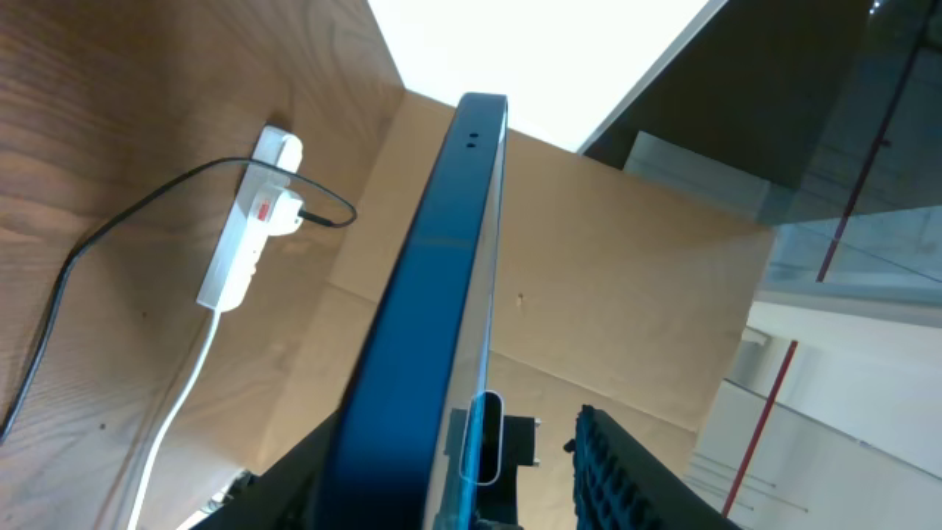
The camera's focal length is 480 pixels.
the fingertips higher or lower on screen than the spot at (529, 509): Higher.
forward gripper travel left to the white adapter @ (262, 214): 383 millimeters.
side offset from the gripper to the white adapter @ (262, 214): 214 millimeters to the left.
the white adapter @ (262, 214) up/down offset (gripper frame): 93 millimeters down.
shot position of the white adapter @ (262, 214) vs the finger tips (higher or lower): Higher.
